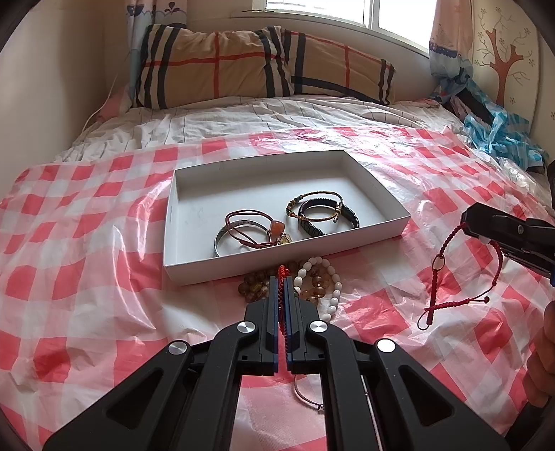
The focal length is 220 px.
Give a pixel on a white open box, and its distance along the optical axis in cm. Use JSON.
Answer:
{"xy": [385, 206], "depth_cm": 29.3}

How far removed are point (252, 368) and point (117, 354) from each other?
0.509ft

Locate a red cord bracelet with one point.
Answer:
[432,307]

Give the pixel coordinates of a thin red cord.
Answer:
[283, 272]

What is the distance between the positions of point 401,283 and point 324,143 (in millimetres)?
374

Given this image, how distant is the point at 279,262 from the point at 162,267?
0.129 meters

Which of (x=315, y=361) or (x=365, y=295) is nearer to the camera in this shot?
(x=315, y=361)

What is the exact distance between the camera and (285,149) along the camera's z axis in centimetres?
45.0

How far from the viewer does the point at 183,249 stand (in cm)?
23.7

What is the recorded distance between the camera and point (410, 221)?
280 mm

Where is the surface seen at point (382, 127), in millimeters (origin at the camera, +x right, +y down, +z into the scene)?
(326, -306, 579)

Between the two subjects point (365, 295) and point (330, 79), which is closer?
point (365, 295)

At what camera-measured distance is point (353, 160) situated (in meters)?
0.345

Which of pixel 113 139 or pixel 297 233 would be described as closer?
pixel 297 233

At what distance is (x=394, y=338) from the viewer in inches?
6.33

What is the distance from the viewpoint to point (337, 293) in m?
0.203

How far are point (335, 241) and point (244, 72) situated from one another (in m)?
0.772

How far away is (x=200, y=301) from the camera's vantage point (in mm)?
193

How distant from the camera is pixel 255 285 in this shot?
20.7 cm

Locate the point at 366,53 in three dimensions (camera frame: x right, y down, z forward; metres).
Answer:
(0.440, -0.849, 0.772)
